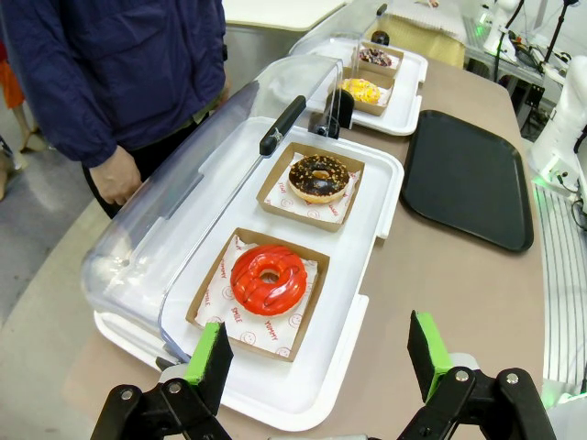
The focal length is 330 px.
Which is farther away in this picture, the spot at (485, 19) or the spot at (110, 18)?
The spot at (485, 19).

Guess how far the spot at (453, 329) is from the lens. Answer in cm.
About 39.2 centimeters.

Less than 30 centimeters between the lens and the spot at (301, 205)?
No.

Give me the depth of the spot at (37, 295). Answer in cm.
About 121.5 centimeters.

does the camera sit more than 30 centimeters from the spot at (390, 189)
Yes.

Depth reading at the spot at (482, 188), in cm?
About 56.1 centimeters.

